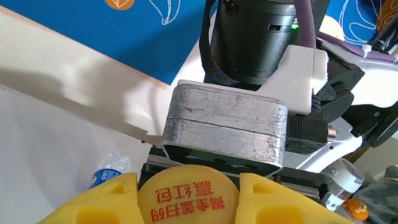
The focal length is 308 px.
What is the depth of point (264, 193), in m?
0.081
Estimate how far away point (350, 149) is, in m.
0.435
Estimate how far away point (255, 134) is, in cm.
9.6
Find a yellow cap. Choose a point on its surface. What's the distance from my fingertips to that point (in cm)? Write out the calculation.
Where the fingertips would meet: at (192, 193), depth: about 9.4 cm
Yellow cap: at (188, 209), depth: about 7.3 cm
Forward = object depth - fingertip depth = 7.3 - 9.4 = -2.1 cm
Right of the fingertips: about -0.1 cm
Down from the fingertips: about -0.4 cm
Total distance = sqrt(forward^2 + right^2 + down^2) = sqrt((-2.1)^2 + (-0.1)^2 + (-0.4)^2) = 2.1 cm
